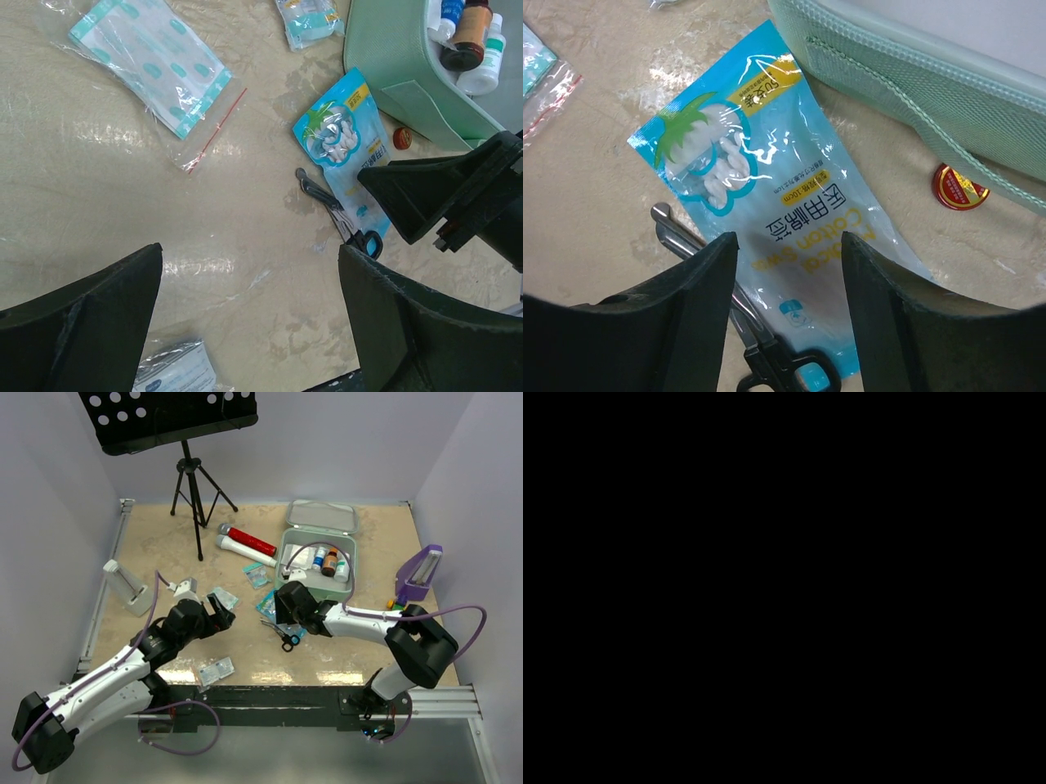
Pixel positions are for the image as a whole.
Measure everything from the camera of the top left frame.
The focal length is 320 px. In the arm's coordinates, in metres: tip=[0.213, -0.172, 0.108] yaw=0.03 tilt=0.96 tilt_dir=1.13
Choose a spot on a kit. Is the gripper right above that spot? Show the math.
Kit: at (392, 57)
Where the gripper would land: (179, 230)
Offset right in the picture ≈ 0.165 m
Offset up in the picture ≈ 0.144 m
Picture right, in the arm's axes = (cos(yaw), sin(yaw)) = (cos(0.03), sin(0.03)) = (1.000, 0.030)
Picture up, in the arm's axes = (-sin(yaw), cos(yaw)) = (-0.030, 1.000)
Move = offset right × picture right + offset up × picture up = 0.165 × (1.000, 0.030) + 0.144 × (-0.030, 1.000) = (0.161, 0.149) m
New position = tip + move = (0.213, -0.172) + (0.161, 0.149) = (0.374, -0.023) m
Distance to move = √(0.161² + 0.149²) = 0.219 m
Lined up (within 0.02 m)? 0.219 ≥ 0.02, so no
